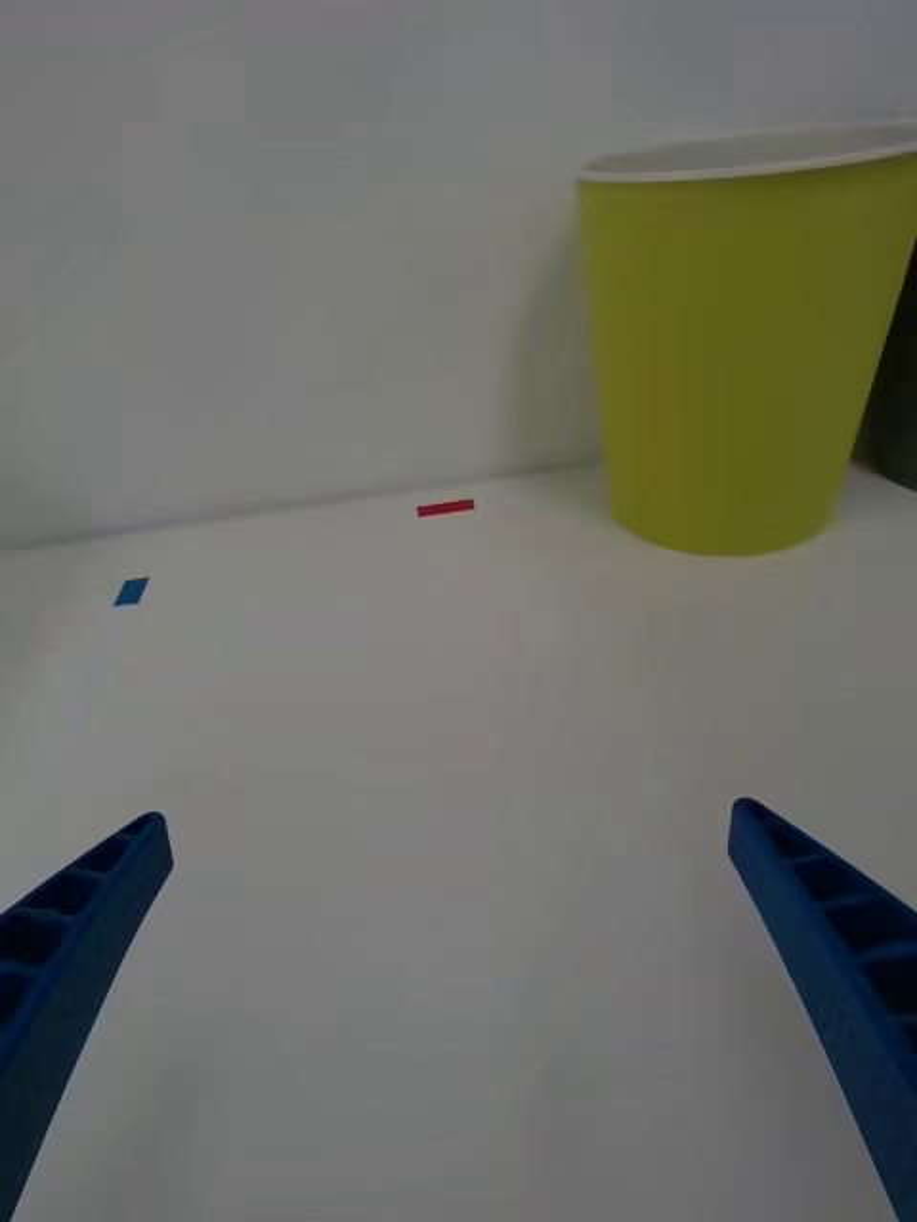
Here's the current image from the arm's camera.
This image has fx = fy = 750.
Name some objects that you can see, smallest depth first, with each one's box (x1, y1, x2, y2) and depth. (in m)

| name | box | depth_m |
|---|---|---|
| yellow-green paper cup | [579, 122, 917, 554] | 0.388 |
| blue tape piece | [115, 577, 149, 607] | 0.545 |
| red tape piece | [416, 498, 476, 517] | 0.599 |

